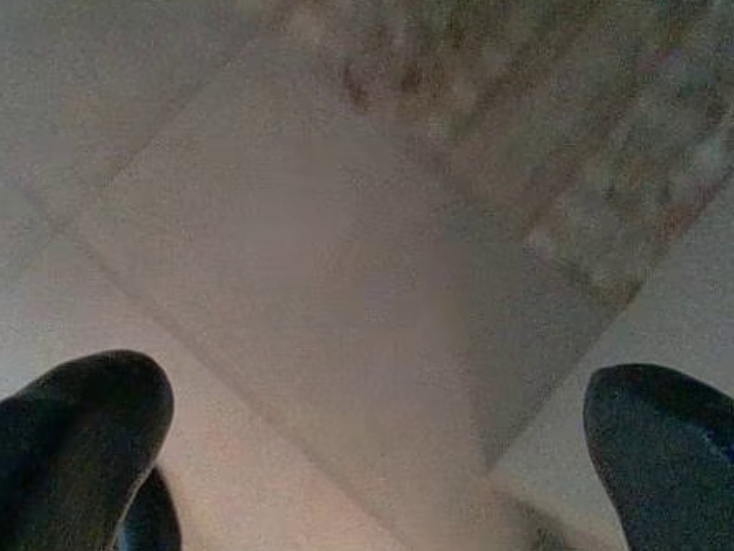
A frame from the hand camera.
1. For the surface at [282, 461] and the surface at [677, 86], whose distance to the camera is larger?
surface at [677, 86]
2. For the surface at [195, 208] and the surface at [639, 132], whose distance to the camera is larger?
surface at [639, 132]
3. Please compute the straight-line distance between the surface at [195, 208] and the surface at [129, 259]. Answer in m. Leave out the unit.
0.086
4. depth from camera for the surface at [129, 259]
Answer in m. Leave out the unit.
0.671
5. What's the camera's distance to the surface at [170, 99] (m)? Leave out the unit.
0.706
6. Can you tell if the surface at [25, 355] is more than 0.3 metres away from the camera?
yes
